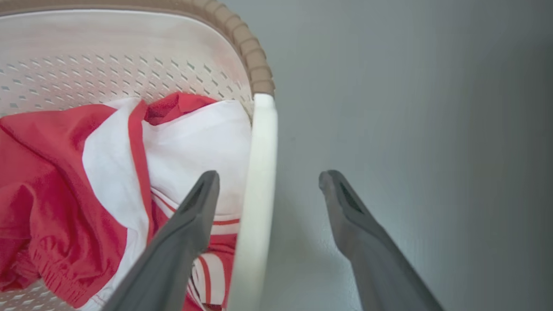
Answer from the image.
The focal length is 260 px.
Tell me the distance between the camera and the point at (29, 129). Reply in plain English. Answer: The depth of the point at (29, 129) is 17.6 cm.
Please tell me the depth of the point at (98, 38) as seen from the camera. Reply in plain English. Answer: The distance between the lens and the point at (98, 38) is 16.3 cm.
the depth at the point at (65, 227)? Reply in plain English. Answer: The point at (65, 227) sits 17.7 cm from the camera.
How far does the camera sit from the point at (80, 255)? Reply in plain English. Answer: Measured from the camera, the point at (80, 255) is 17.6 cm away.
